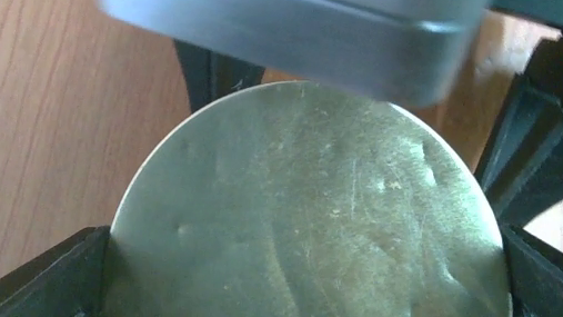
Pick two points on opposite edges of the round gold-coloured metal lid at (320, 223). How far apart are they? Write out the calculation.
Actual span ≈ 7.8 cm
Edges: (113, 223), (495, 223)
Apparent span = 495 - 113 = 382 px
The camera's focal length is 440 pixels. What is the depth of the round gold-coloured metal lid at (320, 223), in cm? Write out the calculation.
Depth = focal length × actual span / apparent span = 440 × 7.8 / 382 = 9.0 cm
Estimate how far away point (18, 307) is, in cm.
6.5
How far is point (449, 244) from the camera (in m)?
0.085
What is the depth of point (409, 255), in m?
0.085
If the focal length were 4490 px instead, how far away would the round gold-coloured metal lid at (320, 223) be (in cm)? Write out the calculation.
Depth = focal length × actual span / apparent span = 4490 × 7.8 / 382 = 91.7 cm
